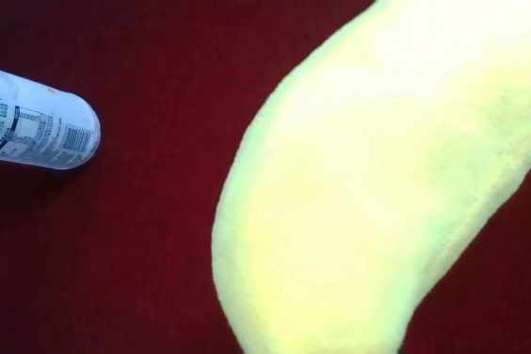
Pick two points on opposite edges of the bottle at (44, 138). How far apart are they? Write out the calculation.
Physical span ≈ 4.5 cm
Endpoints: (40, 166), (53, 89)
Span in the image = √((53 - 40)² + (166 - 89)²) = 78 px
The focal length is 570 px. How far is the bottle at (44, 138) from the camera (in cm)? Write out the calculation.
Distance = focal length · physical span / span in the image = 570 · 4.5 / 78 = 32.9 cm
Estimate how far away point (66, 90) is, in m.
0.378
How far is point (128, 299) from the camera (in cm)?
37.1
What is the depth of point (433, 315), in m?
0.328
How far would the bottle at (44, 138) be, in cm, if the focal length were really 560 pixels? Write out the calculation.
Distance = focal length · physical span / span in the image = 560 · 4.5 / 78 = 32.3 cm
